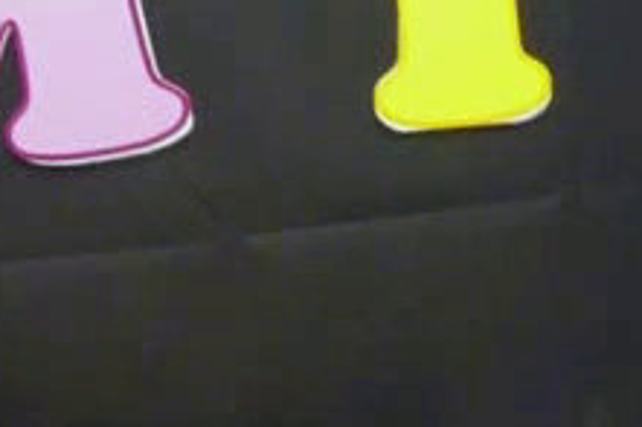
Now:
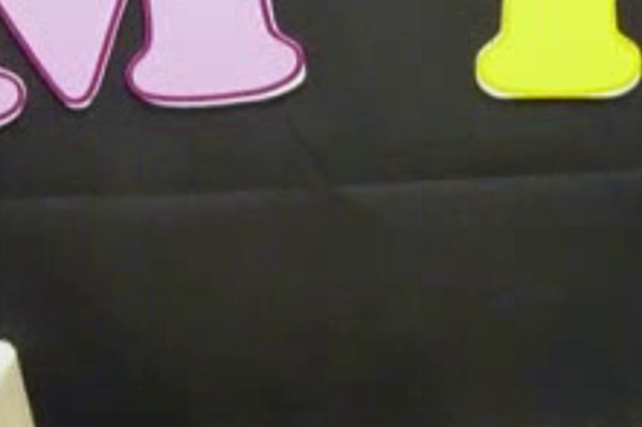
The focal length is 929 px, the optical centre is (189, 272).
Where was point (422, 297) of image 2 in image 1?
[333, 344]
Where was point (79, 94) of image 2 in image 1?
out of view
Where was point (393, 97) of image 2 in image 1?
[288, 138]
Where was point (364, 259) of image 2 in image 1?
[268, 309]
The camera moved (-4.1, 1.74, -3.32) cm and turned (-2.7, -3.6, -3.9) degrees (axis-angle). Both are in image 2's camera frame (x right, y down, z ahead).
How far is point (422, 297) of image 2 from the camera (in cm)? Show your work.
Same point in image 1: (333, 344)
Lens distortion: too large to triangulate
Depth ~ 82.7 cm
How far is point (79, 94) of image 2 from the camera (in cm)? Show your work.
Same point in image 1: out of view, so can't triangulate
Depth ~ 78.3 cm
